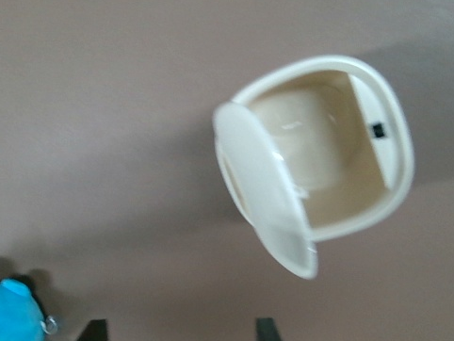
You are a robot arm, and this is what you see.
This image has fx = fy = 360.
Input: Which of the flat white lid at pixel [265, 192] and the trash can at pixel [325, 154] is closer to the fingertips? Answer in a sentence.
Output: Between the trash can at pixel [325, 154] and the flat white lid at pixel [265, 192], my fingertips are closest to the flat white lid.
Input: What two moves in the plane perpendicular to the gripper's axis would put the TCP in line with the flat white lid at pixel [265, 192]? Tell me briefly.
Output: Go 4.7 cm to the right and 4.6 cm up.
